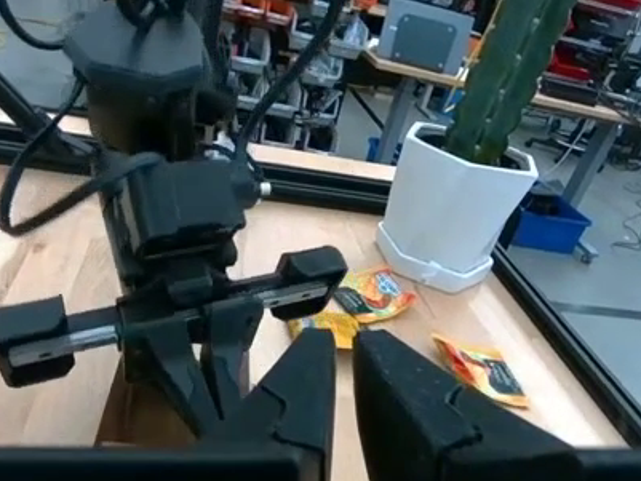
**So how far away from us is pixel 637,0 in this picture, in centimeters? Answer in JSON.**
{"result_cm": 366.0}

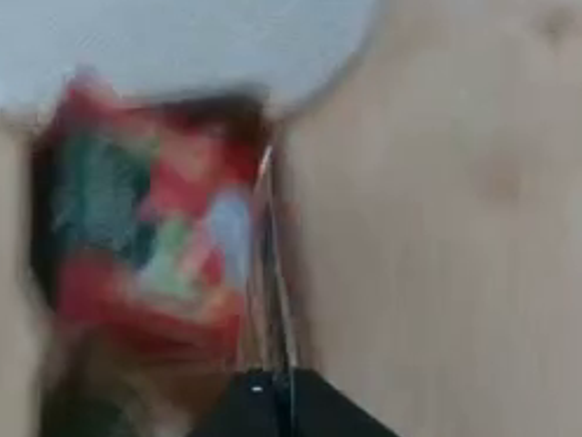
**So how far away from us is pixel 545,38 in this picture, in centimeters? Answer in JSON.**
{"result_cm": 32.7}

